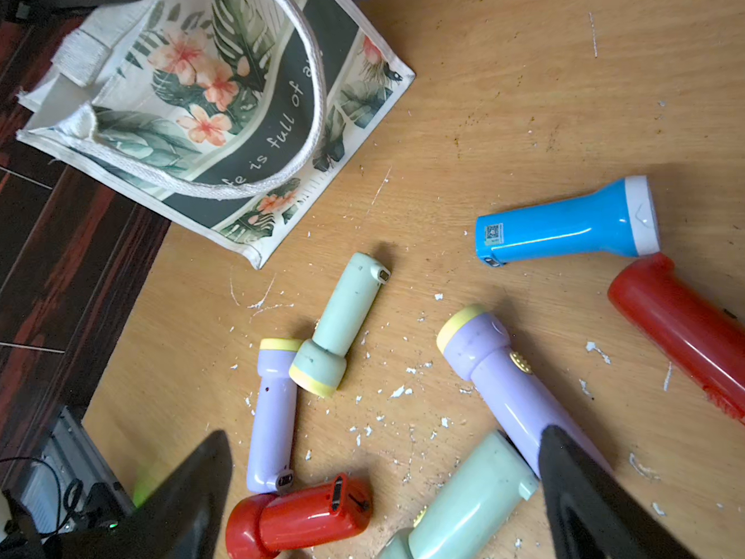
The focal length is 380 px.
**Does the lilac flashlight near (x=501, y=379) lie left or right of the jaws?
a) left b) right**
b) right

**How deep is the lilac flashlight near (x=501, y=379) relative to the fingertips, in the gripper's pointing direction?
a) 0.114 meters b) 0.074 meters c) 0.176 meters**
a) 0.114 meters

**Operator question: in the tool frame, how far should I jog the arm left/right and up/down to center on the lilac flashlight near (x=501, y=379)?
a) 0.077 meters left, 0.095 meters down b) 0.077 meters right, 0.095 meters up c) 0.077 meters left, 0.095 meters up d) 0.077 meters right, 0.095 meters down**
d) 0.077 meters right, 0.095 meters down

